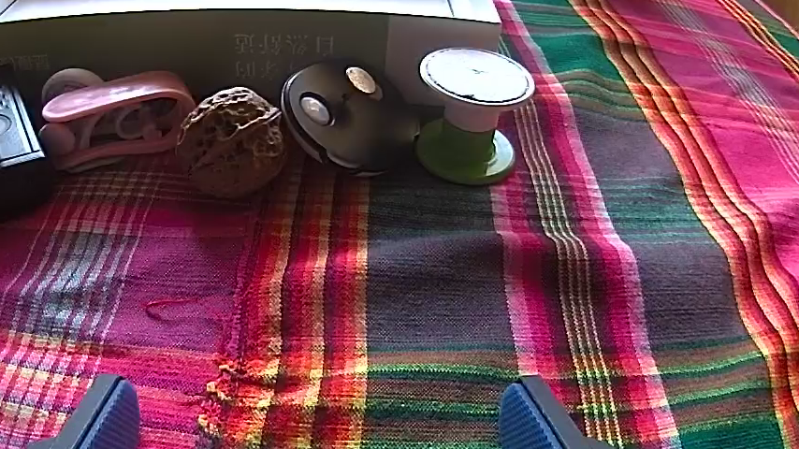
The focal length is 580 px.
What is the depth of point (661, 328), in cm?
13.2
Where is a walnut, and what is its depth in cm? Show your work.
Pixel: (230, 141)
Edges: (184, 166), (282, 120)
Apparent size = sqrt((282 - 184)**2 + (166 - 120)**2) = 108 px
Physical size ~ 3.0 cm
Depth = focal length * physical size / apparent size = 580 * 3.0 / 108 = 16.1 cm
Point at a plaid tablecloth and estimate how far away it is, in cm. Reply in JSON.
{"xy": [646, 188], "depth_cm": 16.9}
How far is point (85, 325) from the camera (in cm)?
13.5
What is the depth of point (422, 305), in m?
0.140
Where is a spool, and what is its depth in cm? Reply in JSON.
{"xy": [472, 112], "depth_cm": 15.7}
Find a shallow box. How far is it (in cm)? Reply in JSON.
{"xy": [151, 43], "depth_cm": 18.4}
